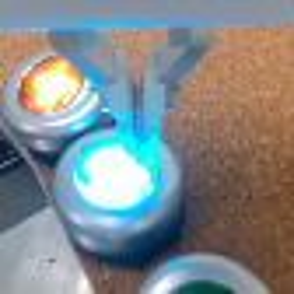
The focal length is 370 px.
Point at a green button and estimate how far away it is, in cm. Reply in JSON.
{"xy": [201, 285], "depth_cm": 15.0}
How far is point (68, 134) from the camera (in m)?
0.209
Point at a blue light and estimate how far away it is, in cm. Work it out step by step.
Pixel: (106, 176)
Endpoints: (82, 151), (139, 202)
Apparent span = sqrt((139 - 82)^2 + (202 - 151)^2) = 76 px
Actual span: about 3.6 cm
Depth = focal length * actual span / apparent span = 370 * 3.6 / 76 = 17.5 cm
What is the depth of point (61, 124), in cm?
20.7
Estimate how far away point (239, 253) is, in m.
0.194
